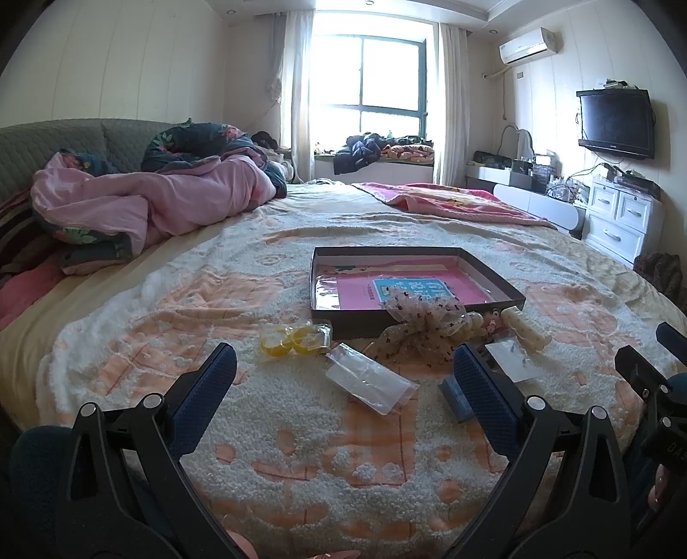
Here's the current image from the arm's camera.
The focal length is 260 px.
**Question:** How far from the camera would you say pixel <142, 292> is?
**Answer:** 37.3 cm

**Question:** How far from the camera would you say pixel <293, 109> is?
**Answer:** 235.9 cm

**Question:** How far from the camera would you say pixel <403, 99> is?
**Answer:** 302.5 cm

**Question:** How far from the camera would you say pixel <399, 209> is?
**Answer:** 98.8 cm

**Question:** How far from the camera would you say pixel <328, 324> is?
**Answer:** 28.5 cm

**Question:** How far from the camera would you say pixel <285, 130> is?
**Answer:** 250.0 cm

